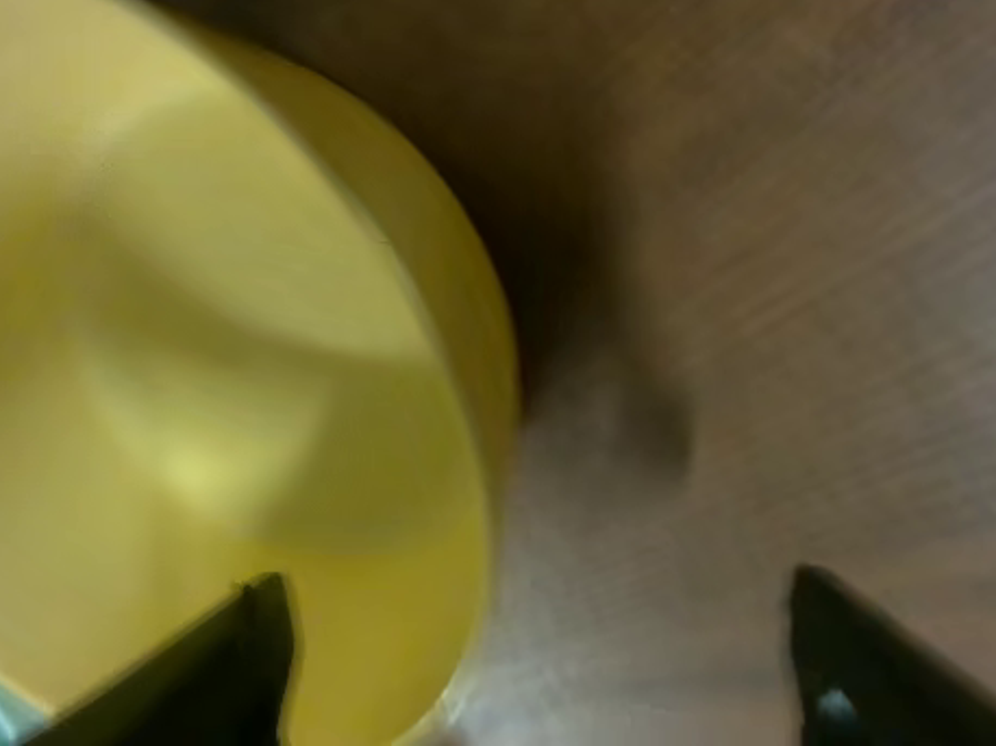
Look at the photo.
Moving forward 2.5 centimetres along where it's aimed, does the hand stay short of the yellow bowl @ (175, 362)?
Yes

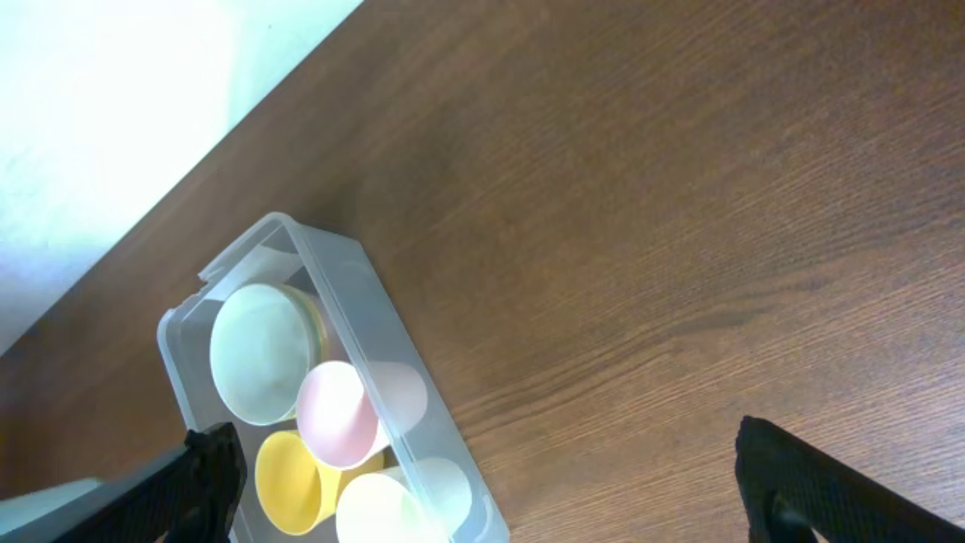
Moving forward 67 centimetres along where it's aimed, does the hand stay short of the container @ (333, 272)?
No

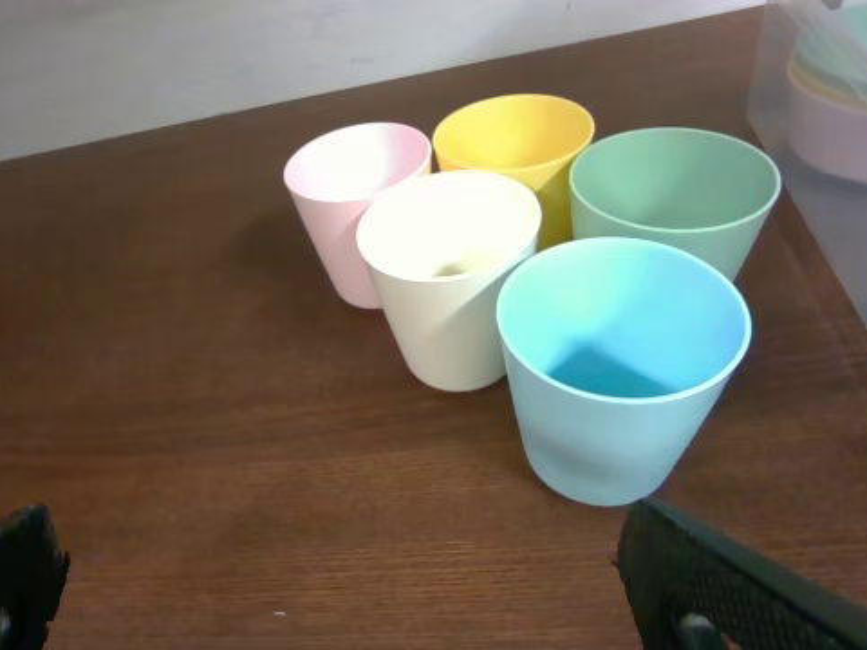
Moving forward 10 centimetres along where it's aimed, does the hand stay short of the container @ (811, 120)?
Yes

